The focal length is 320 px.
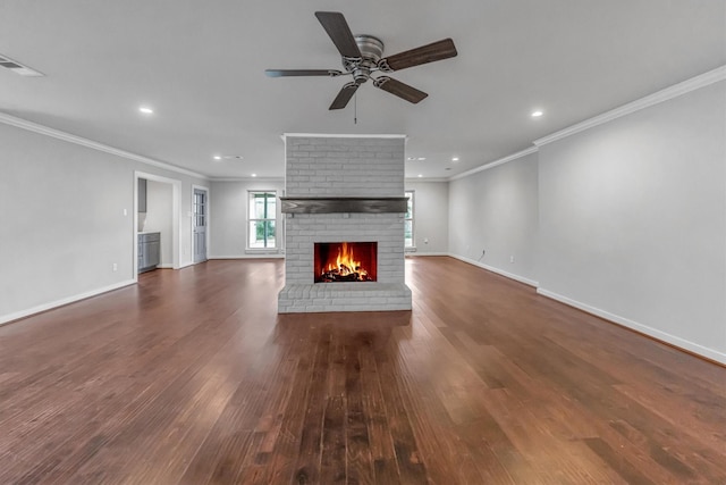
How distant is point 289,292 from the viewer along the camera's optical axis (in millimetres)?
4414

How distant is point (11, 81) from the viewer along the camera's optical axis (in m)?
2.94

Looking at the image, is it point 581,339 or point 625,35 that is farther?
point 581,339

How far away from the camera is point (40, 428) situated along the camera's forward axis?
1.94 metres

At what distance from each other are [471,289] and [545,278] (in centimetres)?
117

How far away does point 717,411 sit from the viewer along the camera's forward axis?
6.99 ft

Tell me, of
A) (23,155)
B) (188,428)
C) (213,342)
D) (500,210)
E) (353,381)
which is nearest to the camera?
(188,428)

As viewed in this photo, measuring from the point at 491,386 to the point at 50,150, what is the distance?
6128 mm

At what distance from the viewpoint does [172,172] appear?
7695 mm

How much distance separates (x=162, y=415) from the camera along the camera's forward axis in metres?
2.09

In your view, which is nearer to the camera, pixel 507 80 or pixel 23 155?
pixel 507 80

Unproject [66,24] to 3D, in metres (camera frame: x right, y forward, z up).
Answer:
(-1.91, 2.09, 1.40)

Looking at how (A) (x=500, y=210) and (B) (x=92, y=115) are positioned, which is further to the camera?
(A) (x=500, y=210)

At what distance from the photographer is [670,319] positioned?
10.6 feet

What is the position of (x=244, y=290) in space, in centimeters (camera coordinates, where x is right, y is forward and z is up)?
(-210, 574, -84)

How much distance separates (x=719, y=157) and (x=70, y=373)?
5.79 meters

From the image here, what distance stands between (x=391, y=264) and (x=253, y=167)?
473cm

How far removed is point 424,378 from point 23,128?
5.61 metres

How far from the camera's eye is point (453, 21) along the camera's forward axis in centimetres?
207

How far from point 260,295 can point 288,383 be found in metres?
3.05

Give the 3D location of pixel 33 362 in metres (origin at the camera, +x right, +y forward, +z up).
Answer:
(-2.88, 2.83, -1.05)

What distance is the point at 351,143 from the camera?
4664mm

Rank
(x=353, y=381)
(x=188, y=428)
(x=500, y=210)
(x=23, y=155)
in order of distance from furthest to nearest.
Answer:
(x=500, y=210)
(x=23, y=155)
(x=353, y=381)
(x=188, y=428)
